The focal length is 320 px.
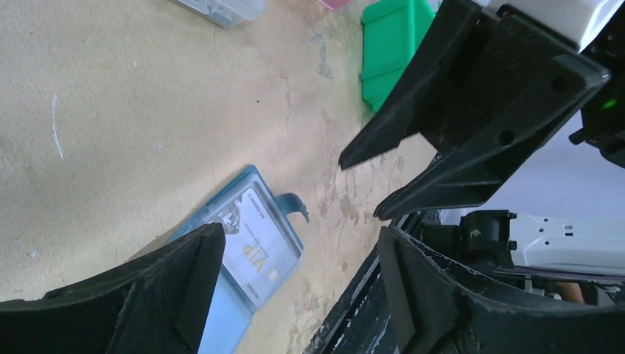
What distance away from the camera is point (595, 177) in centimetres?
62.2

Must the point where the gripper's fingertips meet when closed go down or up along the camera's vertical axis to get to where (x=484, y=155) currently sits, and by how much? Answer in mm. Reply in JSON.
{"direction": "up", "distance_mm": 37}

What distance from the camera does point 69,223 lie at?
180 millimetres

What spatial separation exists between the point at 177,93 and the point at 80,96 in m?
0.063

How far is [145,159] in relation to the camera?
0.710 feet

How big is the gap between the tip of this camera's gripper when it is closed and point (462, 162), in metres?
0.101

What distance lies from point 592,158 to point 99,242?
0.794 meters

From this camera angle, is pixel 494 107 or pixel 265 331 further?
pixel 265 331

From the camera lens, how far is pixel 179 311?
0.323ft

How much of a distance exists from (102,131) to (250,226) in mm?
121

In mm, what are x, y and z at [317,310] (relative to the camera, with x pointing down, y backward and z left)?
(144, -345, -1)

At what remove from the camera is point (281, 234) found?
28.1 cm

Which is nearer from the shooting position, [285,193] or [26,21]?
[26,21]

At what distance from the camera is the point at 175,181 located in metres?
0.231

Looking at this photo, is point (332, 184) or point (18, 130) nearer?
point (18, 130)

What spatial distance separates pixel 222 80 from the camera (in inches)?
10.67

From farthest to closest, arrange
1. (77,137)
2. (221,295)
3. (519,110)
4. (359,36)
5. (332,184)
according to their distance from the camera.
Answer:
(359,36) → (332,184) → (221,295) → (77,137) → (519,110)

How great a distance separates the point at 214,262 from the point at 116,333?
65 mm

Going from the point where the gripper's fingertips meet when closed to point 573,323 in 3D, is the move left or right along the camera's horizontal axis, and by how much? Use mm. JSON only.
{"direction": "right", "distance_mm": 42}

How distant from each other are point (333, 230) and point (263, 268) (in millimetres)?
129

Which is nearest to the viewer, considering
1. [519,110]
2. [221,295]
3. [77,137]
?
[519,110]

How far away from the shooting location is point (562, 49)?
0.153 meters

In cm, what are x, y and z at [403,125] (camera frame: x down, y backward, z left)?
(-3.5, -20.8, -5.7)

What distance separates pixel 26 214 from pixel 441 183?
230mm

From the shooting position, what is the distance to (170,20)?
0.238 m

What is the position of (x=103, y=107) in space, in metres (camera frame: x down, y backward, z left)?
(-0.045, -0.199, 0.134)

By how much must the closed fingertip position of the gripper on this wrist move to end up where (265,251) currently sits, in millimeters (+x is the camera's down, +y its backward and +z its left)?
(37, -121, 36)
